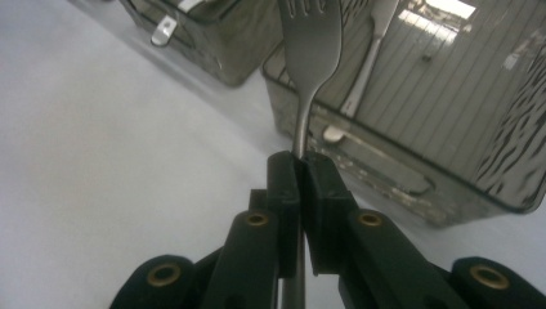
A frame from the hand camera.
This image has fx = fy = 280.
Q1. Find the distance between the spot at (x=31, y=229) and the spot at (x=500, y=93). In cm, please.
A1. 39.8 cm

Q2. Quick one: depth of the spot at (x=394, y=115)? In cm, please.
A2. 23.0 cm

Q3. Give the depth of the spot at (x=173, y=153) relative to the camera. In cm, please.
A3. 23.7 cm

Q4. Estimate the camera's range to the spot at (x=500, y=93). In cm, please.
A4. 22.9 cm

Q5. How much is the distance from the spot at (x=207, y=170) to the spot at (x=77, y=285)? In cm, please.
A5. 12.6 cm

